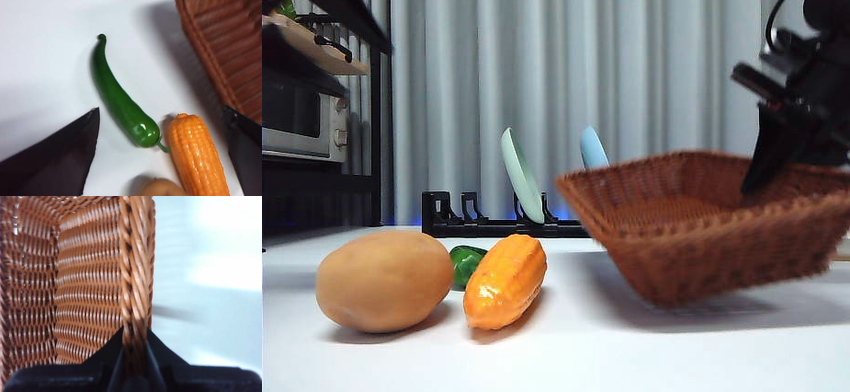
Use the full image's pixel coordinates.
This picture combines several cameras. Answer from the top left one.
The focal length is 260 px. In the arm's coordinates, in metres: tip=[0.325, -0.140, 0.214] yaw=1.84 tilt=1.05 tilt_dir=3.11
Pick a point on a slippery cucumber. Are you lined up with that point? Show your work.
Slippery cucumber: pixel (120, 96)
Going straight down, the gripper lands at: (78, 187)
Gap right in the picture ≈ 0.025 m
Gap up in the picture ≈ 0.095 m
Picture right, in the arm's axes = (cos(yaw), sin(yaw)) = (cos(1.84), sin(1.84)) = (-0.266, 0.964)
Picture up, in the arm's axes = (-sin(yaw), cos(yaw)) = (-0.964, -0.266)
Move = gap right × picture right + gap up × picture up = 0.025 × (-0.266, 0.964) + 0.095 × (-0.964, -0.266) = (-0.098, -0.001) m
Target = tip + move = (0.325, -0.140) + (-0.098, -0.001) = (0.227, -0.141) m
Distance to move = √((-0.098)² + (-0.001)²) = 0.098 m
Lined up (within 0.02 m)? 0.098 ≥ 0.02, so no
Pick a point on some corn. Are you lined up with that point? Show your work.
Corn: pixel (197, 157)
Going straight down, the gripper lands at: (78, 187)
Gap right in the picture ≈ 0.116 m
Gap up in the picture ≈ 0.029 m
Picture right, in the arm's axes = (cos(yaw), sin(yaw)) = (cos(1.84), sin(1.84)) = (-0.266, 0.964)
Picture up, in the arm's axes = (-sin(yaw), cos(yaw)) = (-0.964, -0.266)
Move = gap right × picture right + gap up × picture up = 0.116 × (-0.266, 0.964) + 0.029 × (-0.964, -0.266) = (-0.059, 0.104) m
Target = tip + move = (0.325, -0.140) + (-0.059, 0.104) = (0.266, -0.036) m
Distance to move = √((-0.059)² + 0.104²) = 0.120 m
Lined up (within 0.02 m)? 0.120 ≥ 0.02, so no
